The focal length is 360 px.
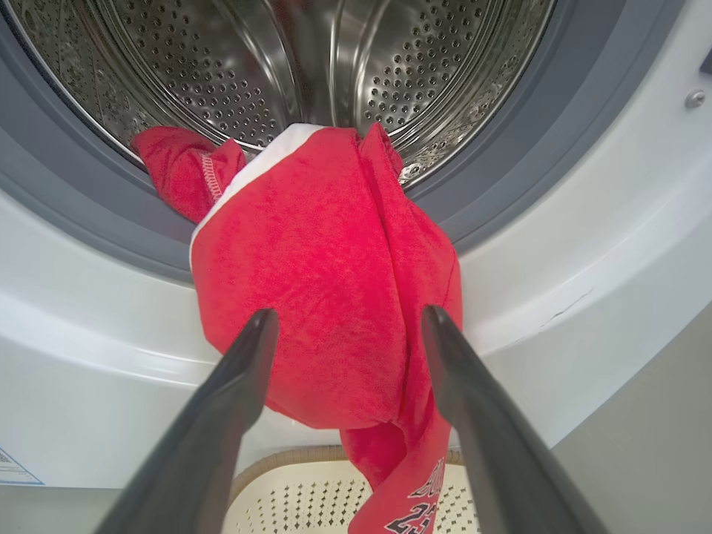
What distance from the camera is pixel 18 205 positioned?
0.188 m

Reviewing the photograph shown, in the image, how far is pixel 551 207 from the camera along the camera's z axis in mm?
211

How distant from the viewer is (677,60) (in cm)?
16.5

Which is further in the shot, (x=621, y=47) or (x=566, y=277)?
(x=566, y=277)

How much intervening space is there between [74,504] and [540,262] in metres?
0.516

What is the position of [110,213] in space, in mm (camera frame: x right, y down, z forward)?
(-137, -30, 198)

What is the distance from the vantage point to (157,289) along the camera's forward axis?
23.1cm

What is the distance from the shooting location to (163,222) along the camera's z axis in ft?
0.713

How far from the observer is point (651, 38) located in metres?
0.161

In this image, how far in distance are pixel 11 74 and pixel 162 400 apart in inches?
9.19

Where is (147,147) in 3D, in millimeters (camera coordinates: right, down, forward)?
(-143, -82, 248)

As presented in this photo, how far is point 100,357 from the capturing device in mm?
246

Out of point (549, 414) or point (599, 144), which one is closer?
point (599, 144)

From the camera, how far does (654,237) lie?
21.1cm

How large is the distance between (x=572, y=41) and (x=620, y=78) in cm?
3.1

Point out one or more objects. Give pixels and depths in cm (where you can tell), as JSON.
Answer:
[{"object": "grey gasket", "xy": [59, 199], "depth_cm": 19.0}, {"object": "steel drum", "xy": [318, 60]}, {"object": "clothes", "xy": [325, 297]}]

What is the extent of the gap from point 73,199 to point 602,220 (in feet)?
0.985

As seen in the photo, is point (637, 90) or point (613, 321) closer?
point (637, 90)
